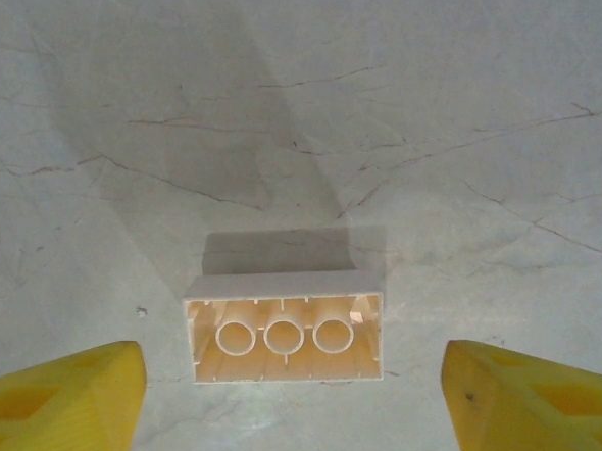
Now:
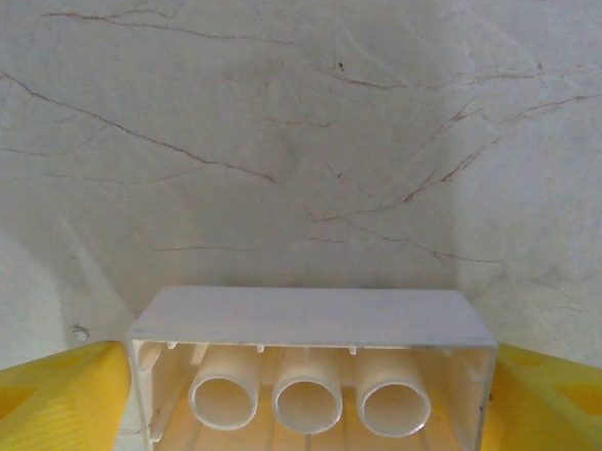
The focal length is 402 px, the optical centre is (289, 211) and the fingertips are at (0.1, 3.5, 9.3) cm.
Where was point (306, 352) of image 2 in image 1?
[282, 304]
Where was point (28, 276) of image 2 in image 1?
[109, 276]
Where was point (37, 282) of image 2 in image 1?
[114, 280]
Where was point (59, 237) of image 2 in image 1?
[130, 250]
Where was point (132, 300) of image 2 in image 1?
[174, 288]
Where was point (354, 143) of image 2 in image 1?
[305, 186]
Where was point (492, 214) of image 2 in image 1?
[389, 223]
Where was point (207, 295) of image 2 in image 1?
[223, 279]
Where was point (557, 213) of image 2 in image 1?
[426, 220]
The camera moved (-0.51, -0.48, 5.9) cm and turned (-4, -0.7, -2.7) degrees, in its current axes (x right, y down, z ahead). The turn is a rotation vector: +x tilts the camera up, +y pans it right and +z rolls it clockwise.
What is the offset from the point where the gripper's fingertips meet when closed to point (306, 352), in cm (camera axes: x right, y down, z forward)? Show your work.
Match in image 1: (282, 304)
Lens distortion: small
With the camera's turn undone = (282, 304) rotated by (4, 0.7, 2.7) degrees = (283, 275)
Disparity in y = 275 - 352 = -77 px
Pixels from centre = 275 - 211 = 64 px
Depth = (focal length * move down - pixels from centre * move ahead) / disparity = (402 * (-0.48) - 64 * 5.9) / (-77) = (-192.96 - 377.6) / (-77) = -570.56 / (-77) = 7.4 cm
Right of the camera = (x - centre x) * depth / focal length = (306 - 289) * 7.4 / 402 = 0.3 cm
Down from the camera = (y - centre y) * depth / focal length = (352 - 211) * 7.4 / 402 = 2.6 cm
Offset = (right, down, depth) - fingertips = (0.3, 2.6, 7.4) - (0.1, 3.5, 9.3) = (0.2, -0.9, -1.9) cm
Between the fingers? maybe
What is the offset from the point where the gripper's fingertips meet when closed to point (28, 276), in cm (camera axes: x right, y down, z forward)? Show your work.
Match in image 1: (109, 276)
Lens distortion: small
With the camera's turn undone = (109, 276) rotated by (4, 0.7, 2.7) degrees = (114, 239)
Disparity in x = 114 - 28 = 86 px
Pixels from centre = 114 - 289 = -175 px
Depth = (focal length * move right - pixels from centre * move ahead) / disparity = (402 * (-0.51) - (-175) * 5.9) / 86 = (-205.02 - (-1032.5)) / 86 = 827.48 / 86 = 9.6 cm
Right of the camera = (x - centre x) * depth / focal length = (28 - 289) * 9.6 / 402 = -6.2 cm
Down from the camera = (y - centre y) * depth / focal length = (276 - 211) * 9.6 / 402 = 1.6 cm
Offset = (right, down, depth) - fingertips = (-6.2, 1.6, 9.6) - (0.1, 3.5, 9.3) = (-6.3, -1.9, 0.3) cm
Between the fingers? no
